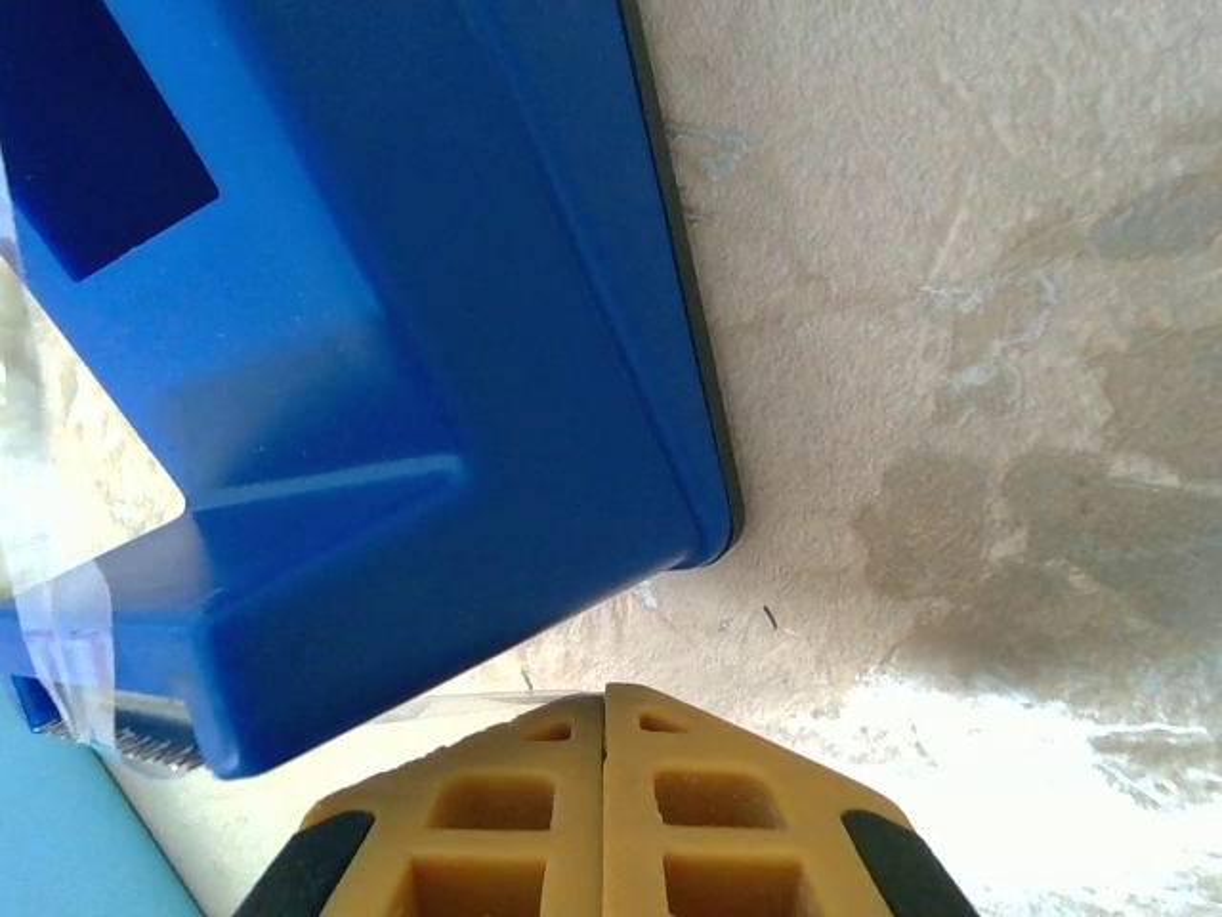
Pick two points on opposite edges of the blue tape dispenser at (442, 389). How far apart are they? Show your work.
Actual size ~ 7.1 cm
Edge pixels: (105, 389), (715, 389)
Size in pixels = 715 - 105 = 610 px
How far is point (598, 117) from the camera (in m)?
0.080
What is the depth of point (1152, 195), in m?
0.070
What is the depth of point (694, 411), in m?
0.090
